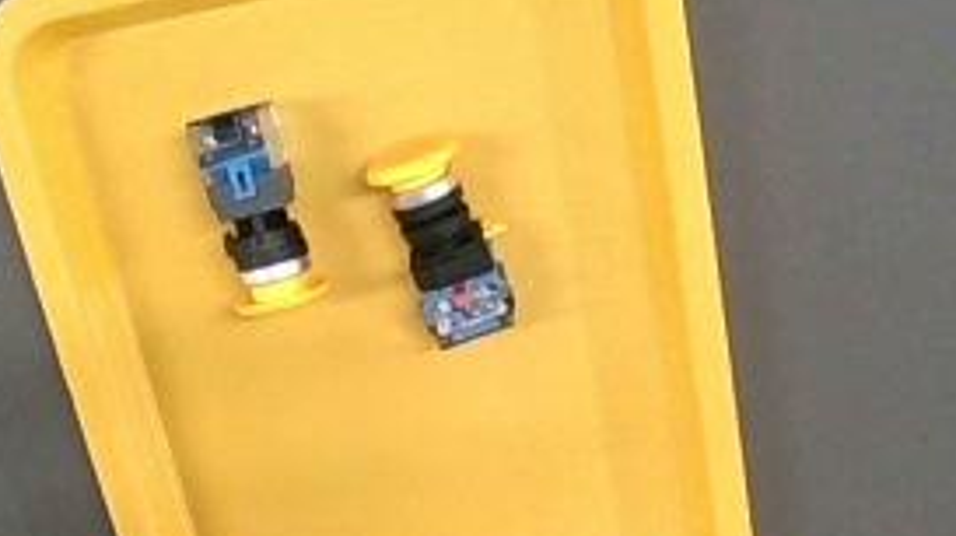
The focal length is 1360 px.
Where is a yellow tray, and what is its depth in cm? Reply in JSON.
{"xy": [372, 523], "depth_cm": 60.7}
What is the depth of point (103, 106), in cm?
53.7
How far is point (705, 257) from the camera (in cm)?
53.6
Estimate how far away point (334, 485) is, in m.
0.599
